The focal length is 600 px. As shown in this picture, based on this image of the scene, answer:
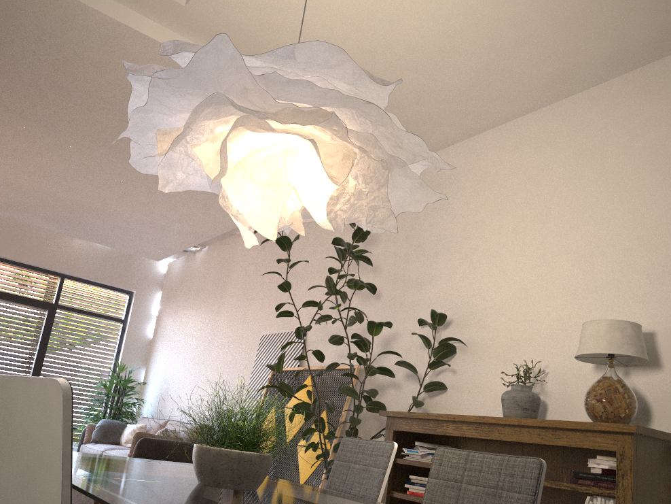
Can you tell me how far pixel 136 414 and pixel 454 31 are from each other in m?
7.32

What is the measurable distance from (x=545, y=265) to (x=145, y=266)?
764cm

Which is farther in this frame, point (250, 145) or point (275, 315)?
point (275, 315)

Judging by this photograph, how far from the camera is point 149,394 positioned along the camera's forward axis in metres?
9.44

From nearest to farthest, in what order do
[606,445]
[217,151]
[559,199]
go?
1. [217,151]
2. [606,445]
3. [559,199]

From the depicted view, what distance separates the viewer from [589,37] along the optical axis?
3.89m

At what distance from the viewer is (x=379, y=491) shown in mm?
2212

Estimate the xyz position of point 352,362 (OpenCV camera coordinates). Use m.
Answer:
(0.16, 1.03, 5.59)

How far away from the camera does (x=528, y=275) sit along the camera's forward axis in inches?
169

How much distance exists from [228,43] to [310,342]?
194 inches

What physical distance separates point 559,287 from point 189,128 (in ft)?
10.1

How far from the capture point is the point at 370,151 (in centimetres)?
198

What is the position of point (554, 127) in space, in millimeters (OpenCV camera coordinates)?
(1617, -914, 4516)

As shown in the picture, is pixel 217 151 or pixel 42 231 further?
pixel 42 231

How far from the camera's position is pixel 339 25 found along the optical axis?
161 inches

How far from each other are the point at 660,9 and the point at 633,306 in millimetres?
1729

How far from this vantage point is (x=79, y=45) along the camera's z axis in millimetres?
4466

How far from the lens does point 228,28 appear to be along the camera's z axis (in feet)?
14.0

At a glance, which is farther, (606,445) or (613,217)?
(613,217)

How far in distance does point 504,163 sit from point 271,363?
337 cm

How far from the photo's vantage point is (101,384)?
31.5 ft

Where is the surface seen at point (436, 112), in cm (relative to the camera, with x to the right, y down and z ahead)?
(81, -111, 492)

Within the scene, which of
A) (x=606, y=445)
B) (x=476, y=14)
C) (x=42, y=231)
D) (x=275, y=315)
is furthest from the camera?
(x=42, y=231)
